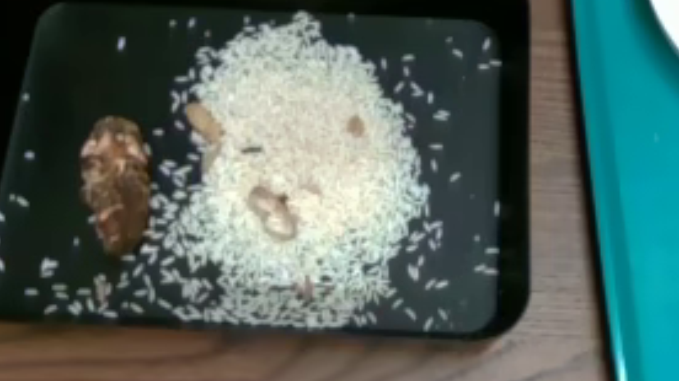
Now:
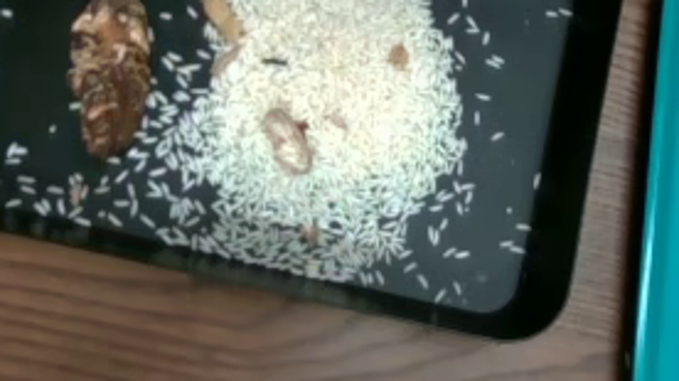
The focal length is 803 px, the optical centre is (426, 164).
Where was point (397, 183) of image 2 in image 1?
[373, 232]
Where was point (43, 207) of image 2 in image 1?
[75, 308]
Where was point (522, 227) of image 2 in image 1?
[491, 250]
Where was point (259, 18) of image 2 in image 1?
[234, 118]
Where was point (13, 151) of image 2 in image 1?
[46, 265]
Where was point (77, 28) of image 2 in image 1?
[85, 153]
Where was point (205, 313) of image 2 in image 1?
[224, 376]
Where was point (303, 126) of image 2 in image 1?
[284, 198]
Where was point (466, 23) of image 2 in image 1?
[410, 88]
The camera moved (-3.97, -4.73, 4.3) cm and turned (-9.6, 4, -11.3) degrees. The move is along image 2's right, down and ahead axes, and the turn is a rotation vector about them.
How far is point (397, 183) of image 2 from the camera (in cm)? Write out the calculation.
Match in image 1: (373, 232)
Lens distortion: small
Without the rotation = (373, 232) rotated by (9.6, -4, 11.3) degrees = (317, 81)
Parallax in y = 81 - 183 = -102 px
Pixels from centre = 81 - 164 = -83 px
Depth = (focal length · move down - pixels from centre · move ahead) / parallax = (803 · (-4.73) - (-83) · 4.3) / (-102) = (-3798.19 - (-356.9)) / (-102) = -3441.29 / (-102) = 33.7 cm
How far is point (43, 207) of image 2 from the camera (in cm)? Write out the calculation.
Match in image 1: (75, 308)
Lens distortion: small
Without the rotation = (75, 308) rotated by (9.6, -4, 11.3) degrees = (1, 97)
Parallax in y = 97 - 207 = -110 px
Pixels from centre = 97 - 164 = -67 px
Depth = (focal length · move down - pixels from centre · move ahead) / parallax = (803 · (-4.73) - (-67) · 4.3) / (-110) = (-3798.19 - (-288.1)) / (-110) = -3510.09 / (-110) = 31.9 cm
